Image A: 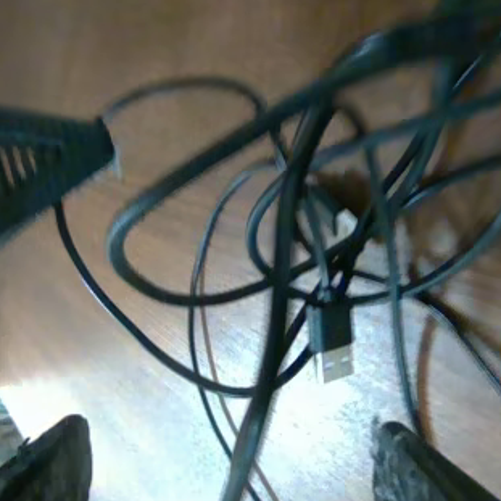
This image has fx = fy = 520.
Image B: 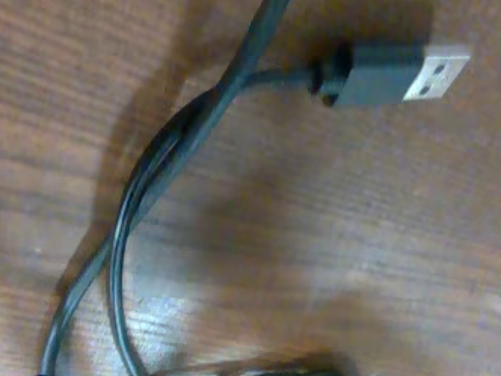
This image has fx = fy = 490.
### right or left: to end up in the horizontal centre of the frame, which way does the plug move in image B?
left

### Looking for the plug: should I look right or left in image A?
right

